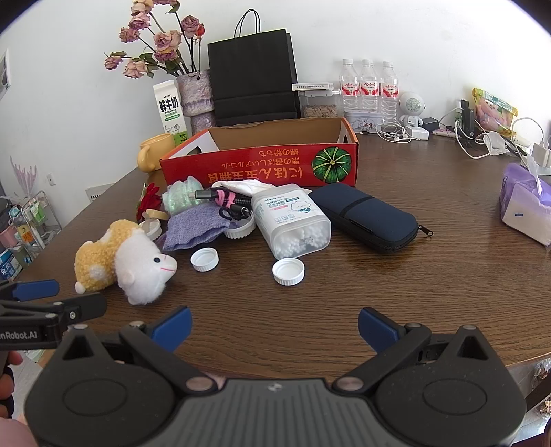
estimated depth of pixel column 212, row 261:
266 millimetres
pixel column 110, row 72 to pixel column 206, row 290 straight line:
1132 millimetres
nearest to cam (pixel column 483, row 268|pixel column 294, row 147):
Pixel column 483, row 268
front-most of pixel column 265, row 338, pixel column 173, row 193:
Pixel column 265, row 338
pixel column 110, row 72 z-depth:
728 millimetres
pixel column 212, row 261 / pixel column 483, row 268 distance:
302 millimetres
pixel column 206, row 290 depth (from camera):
245 millimetres
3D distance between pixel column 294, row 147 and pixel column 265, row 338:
269 millimetres
